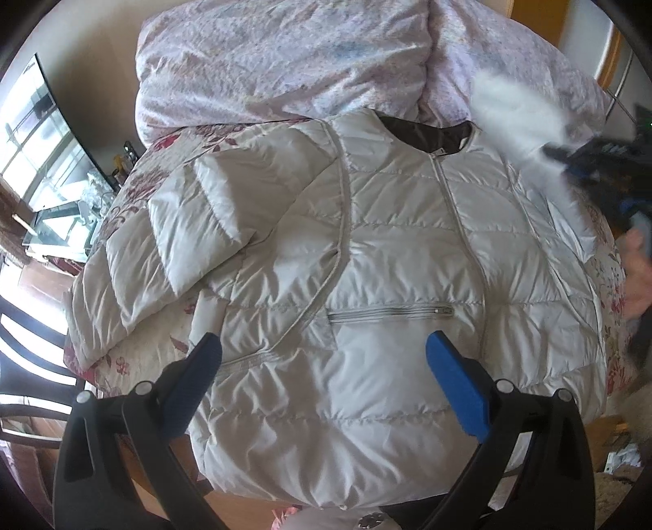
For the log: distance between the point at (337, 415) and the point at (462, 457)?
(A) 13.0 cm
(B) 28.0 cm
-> (A) 13.0 cm
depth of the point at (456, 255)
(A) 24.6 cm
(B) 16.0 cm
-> (A) 24.6 cm
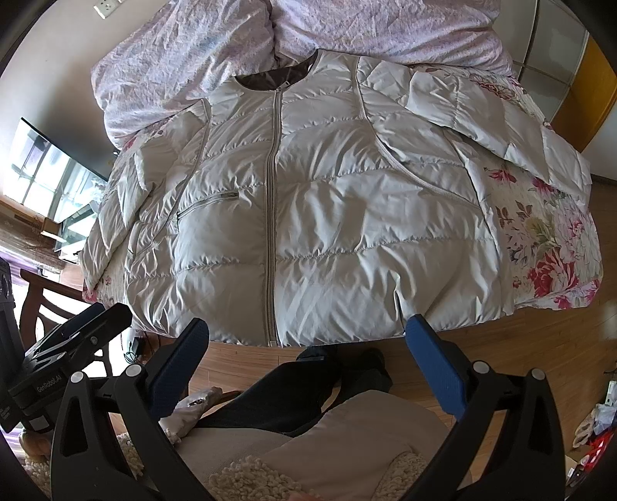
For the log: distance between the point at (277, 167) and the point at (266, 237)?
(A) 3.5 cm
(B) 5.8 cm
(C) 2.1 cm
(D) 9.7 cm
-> (D) 9.7 cm
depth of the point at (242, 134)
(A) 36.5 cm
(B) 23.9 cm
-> (A) 36.5 cm
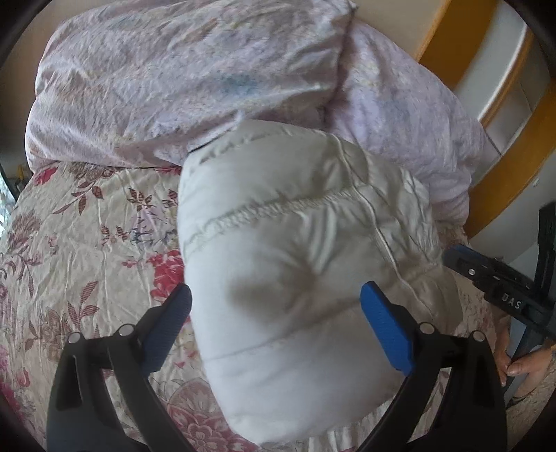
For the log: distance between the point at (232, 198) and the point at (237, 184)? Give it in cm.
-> 1.3 cm
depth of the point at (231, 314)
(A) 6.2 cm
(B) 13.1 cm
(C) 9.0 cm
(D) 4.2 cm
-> (B) 13.1 cm
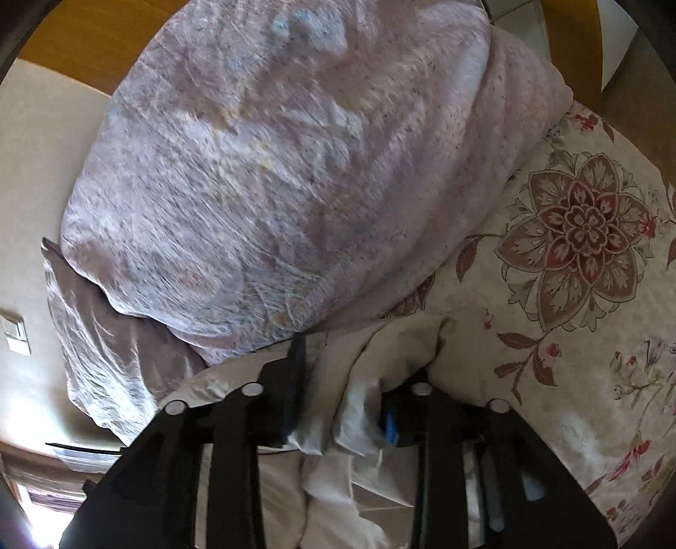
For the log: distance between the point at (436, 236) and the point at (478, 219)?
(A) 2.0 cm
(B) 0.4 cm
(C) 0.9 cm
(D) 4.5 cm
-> (D) 4.5 cm
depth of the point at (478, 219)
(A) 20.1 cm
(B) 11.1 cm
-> (A) 20.1 cm
